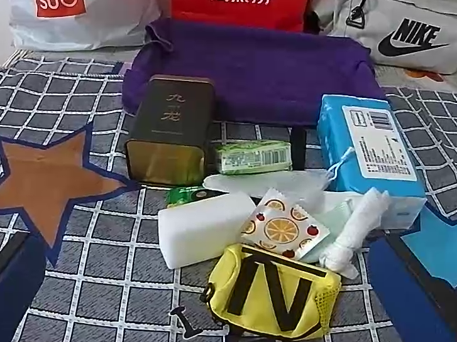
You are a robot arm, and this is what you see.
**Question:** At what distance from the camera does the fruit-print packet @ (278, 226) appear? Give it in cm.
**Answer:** 31

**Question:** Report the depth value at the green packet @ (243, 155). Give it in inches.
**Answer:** 15

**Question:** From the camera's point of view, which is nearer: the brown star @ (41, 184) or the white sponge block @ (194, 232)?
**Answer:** white sponge block

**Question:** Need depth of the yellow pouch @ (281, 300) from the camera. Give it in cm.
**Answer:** 29

